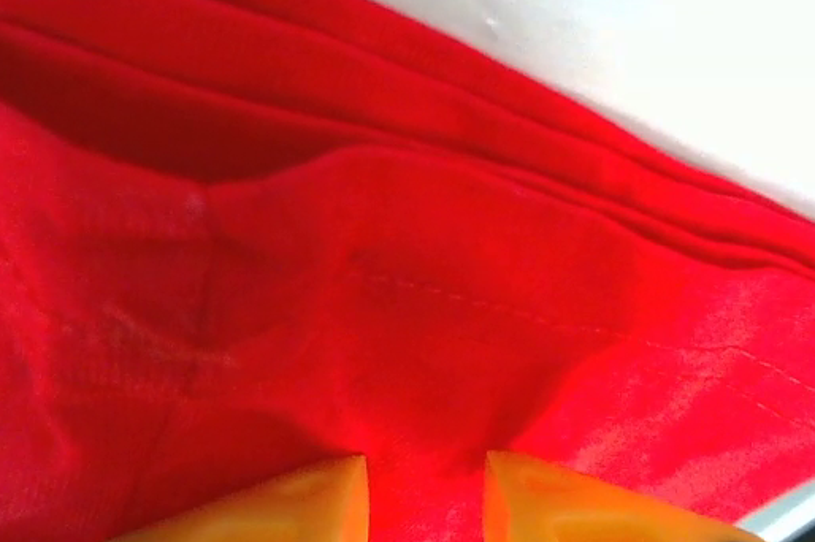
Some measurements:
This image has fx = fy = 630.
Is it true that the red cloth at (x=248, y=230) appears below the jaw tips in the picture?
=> no
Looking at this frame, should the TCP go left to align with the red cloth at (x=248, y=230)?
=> yes
